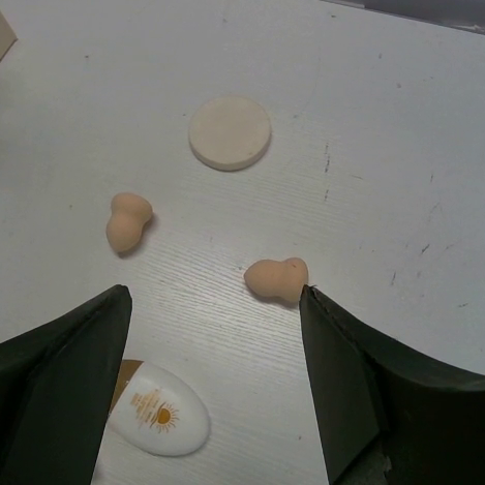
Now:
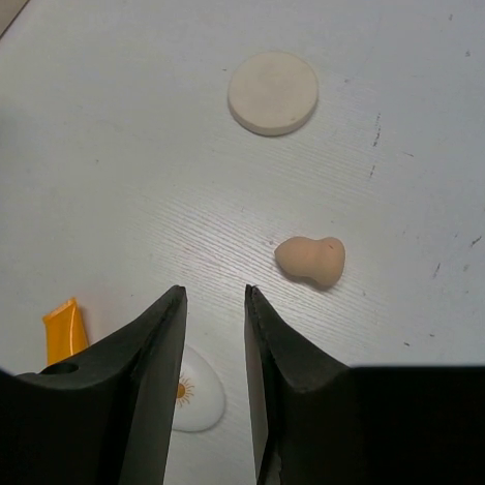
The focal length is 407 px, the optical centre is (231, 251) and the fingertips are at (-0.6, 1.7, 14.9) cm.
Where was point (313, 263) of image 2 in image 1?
[279, 283]
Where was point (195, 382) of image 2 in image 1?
[180, 406]
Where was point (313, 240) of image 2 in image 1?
[278, 261]
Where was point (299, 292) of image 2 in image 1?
[270, 311]
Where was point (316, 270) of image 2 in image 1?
[283, 289]
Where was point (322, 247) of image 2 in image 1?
[286, 267]
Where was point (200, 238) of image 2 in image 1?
[173, 270]
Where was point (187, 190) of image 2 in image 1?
[158, 227]
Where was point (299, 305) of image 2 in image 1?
[271, 324]
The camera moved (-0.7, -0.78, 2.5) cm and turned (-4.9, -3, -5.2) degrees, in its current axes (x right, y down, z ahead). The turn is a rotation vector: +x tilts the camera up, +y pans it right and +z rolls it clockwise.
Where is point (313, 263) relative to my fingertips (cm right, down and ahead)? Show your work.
In image 1: (279, 283)
Lens distortion: small
Without the rotation = (279, 283) rotated by (4.9, 3, 5.2) degrees = (299, 253)
Parallax in x = 299 - 313 = -14 px
Pixels from centre = 299 - 231 = 68 px
Depth = (focal length * move right - pixels from centre * move ahead) / parallax = (407 * (-0.7) - 68 * 2.5) / (-14) = (-284.9 - 170) / (-14) = -454.9 / (-14) = 32.5 cm
Right of the camera = (x - centre x) * depth / focal length = (313 - 231) * 32.5 / 407 = 6.5 cm
Down from the camera = (y - centre y) * depth / focal length = (263 - 251) * 32.5 / 407 = 1.0 cm
Offset = (right, down, depth) - fingertips = (6.5, 1.0, 32.5) - (-0.6, 1.7, 14.9) = (7.1, -0.7, 17.6) cm
Between the fingers? no
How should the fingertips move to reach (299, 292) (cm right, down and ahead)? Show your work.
In image 1: (270, 311)
Lens distortion: small
Without the rotation = (270, 311) rotated by (4.9, 3, 5.2) degrees = (287, 280)
Parallax in x = 287 - 299 = -12 px
Pixels from centre = 287 - 231 = 56 px
Depth = (focal length * move right - pixels from centre * move ahead) / parallax = (407 * (-0.7) - 56 * 2.5) / (-12) = (-284.9 - 140) / (-12) = -424.9 / (-12) = 35.4 cm
Right of the camera = (x - centre x) * depth / focal length = (299 - 231) * 35.4 / 407 = 5.9 cm
Down from the camera = (y - centre y) * depth / focal length = (292 - 251) * 35.4 / 407 = 3.6 cm
Offset = (right, down, depth) - fingertips = (5.9, 3.6, 35.4) - (-0.6, 1.7, 14.9) = (6.5, 1.9, 20.5) cm
Between the fingers? no
